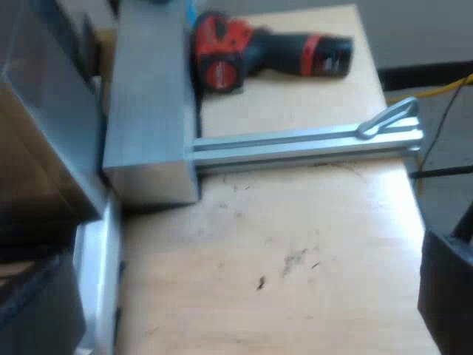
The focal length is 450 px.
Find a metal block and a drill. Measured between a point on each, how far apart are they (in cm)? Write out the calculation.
Metal block: at (148, 166), depth ≈ 42.2 cm
Drill: at (232, 51), depth ≈ 53.3 cm
Difference across the image ≈ 15.9 cm
Depth difference = 53.3 - 42.2 = 11.1 cm
Straight-line distance = sqrt(difference across the image^2 + depth difference^2) = sqrt(15.9^2 + 11.1^2) = 19.4 cm
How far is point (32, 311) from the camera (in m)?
0.081
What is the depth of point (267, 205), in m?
0.472
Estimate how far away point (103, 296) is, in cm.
38.8
